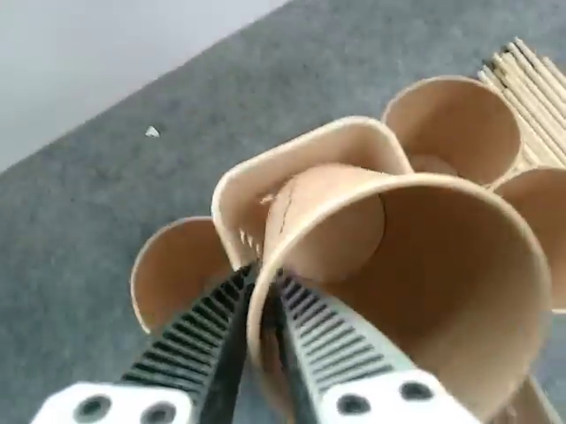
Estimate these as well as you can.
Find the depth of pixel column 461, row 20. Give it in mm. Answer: 336 millimetres
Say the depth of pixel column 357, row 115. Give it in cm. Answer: 32.6 centimetres
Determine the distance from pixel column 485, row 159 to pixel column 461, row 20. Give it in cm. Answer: 15.2 centimetres
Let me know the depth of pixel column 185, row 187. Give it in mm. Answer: 330 millimetres
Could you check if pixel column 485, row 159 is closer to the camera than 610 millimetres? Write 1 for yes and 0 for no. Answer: 1
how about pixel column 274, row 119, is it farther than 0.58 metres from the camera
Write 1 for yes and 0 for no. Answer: 0
